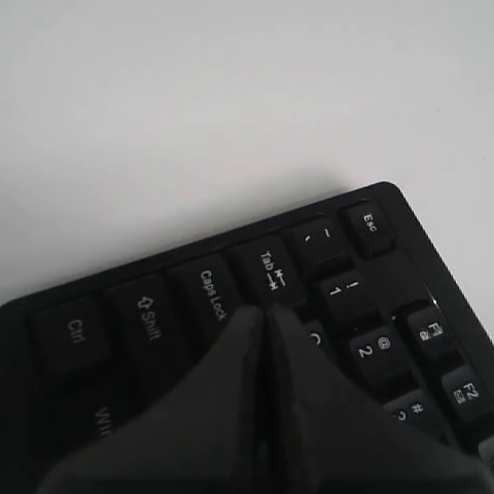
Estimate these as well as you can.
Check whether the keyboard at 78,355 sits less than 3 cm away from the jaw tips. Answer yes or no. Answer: no
